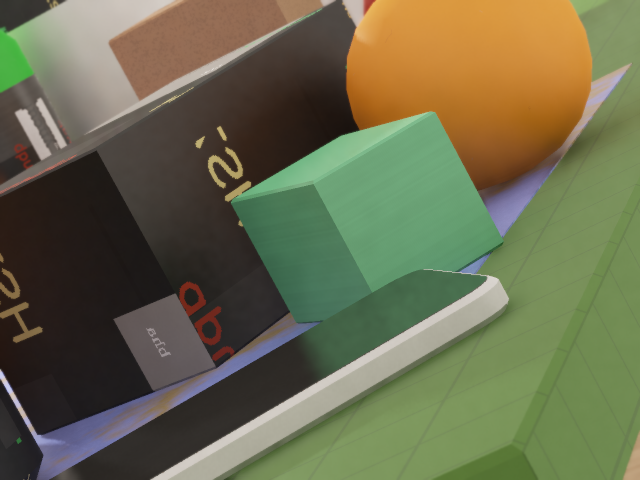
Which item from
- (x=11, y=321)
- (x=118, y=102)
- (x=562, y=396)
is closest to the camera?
(x=562, y=396)

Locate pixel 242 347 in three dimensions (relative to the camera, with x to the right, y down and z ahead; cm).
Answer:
(-2.2, 3.0, 71.8)

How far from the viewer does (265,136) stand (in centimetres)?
75.1

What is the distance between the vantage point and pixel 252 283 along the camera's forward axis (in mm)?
728

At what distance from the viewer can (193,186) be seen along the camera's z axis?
72.2 centimetres

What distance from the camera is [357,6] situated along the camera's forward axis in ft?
14.36

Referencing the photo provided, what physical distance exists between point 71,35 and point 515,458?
0.62 m

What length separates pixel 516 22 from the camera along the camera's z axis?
0.73m

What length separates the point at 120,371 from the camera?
0.73 meters

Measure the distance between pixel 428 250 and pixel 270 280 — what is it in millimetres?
92

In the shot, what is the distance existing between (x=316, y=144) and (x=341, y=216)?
124 millimetres

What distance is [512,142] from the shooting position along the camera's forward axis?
733 mm

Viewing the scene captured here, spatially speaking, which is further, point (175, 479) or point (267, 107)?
point (267, 107)

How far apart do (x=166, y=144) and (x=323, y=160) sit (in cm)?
6.2

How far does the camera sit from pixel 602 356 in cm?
53.6

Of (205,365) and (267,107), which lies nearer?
(205,365)

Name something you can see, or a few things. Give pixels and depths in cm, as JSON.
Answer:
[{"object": "block", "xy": [366, 216], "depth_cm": 64.6}]

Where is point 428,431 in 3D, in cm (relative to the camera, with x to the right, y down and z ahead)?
(2.1, 3.8, 50.3)
